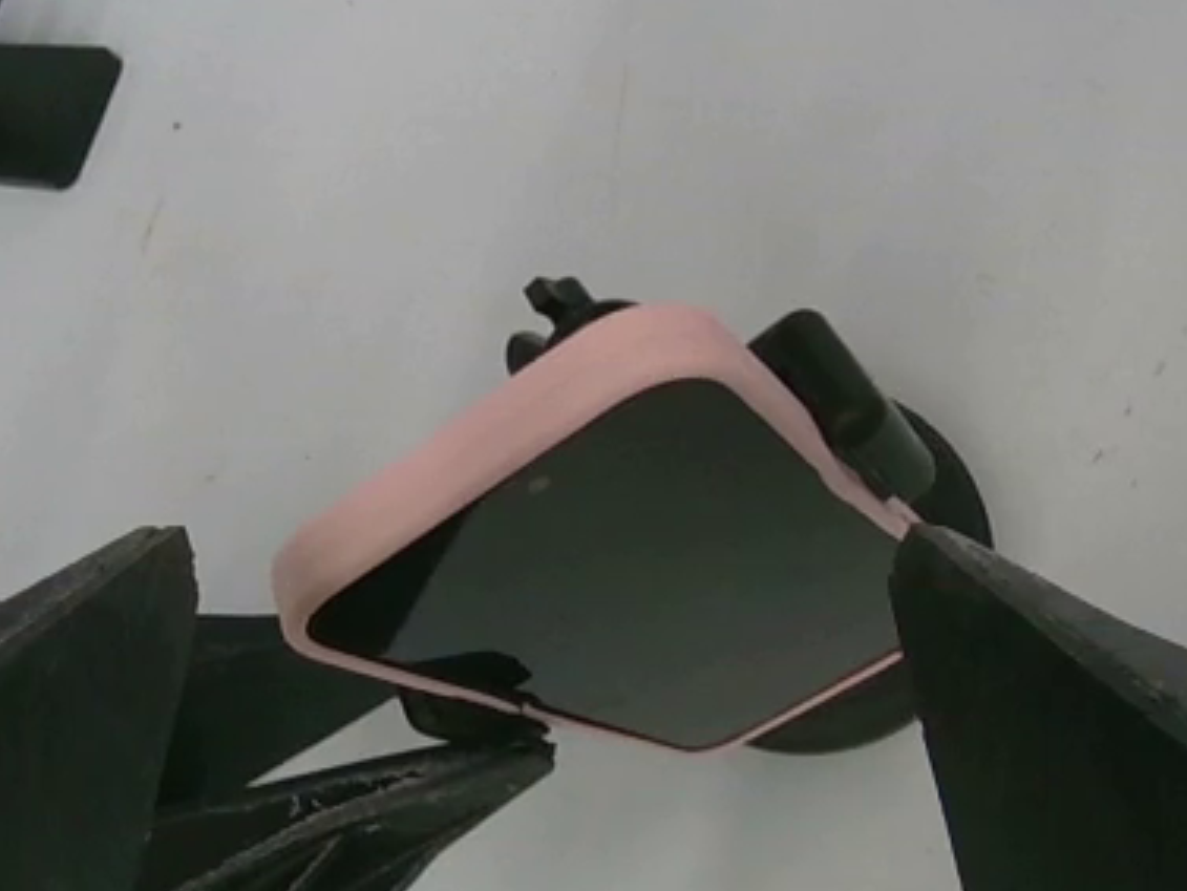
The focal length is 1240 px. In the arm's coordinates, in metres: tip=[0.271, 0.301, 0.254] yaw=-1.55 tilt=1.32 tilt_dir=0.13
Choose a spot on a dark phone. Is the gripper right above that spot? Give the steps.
Dark phone: pixel (665, 584)
Going straight down, the gripper lands at: (875, 784)
Offset right in the image ≈ -0.001 m
Offset up in the image ≈ 0.011 m
Image right, in the arm's axes = (cos(yaw), sin(yaw)) = (cos(-1.55), sin(-1.55)) = (0.021, -1.000)
Image up, in the arm's axes = (-sin(yaw), cos(yaw)) = (1.000, 0.021)
Move = offset right * image right + offset up * image up = -0.001 * (0.021, -1.000) + 0.011 * (1.000, 0.021) = (0.011, 0.001) m
Target = tip + move = (0.271, 0.301) + (0.011, 0.001) = (0.282, 0.302) m
Distance to move = sqrt(0.011^2 + 0.001^2) = 0.011 m
Lined up (within 0.02 m)? 0.011 < 0.02, so yes
